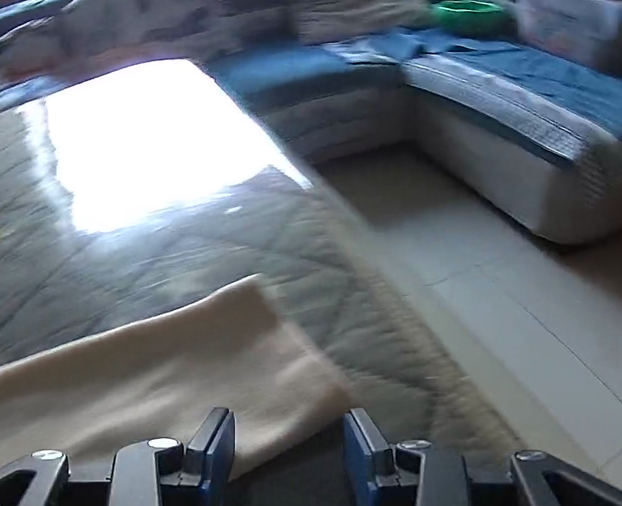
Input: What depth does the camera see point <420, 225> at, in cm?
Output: Approximately 144.6 centimeters
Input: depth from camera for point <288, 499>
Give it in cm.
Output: Approximately 14.7 centimeters
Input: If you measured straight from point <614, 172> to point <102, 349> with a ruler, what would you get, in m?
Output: Approximately 1.216 meters
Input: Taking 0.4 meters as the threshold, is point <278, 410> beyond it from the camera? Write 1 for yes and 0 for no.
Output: 0
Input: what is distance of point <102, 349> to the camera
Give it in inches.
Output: Approximately 7.7 inches
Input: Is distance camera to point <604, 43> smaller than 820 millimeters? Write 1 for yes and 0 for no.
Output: 0
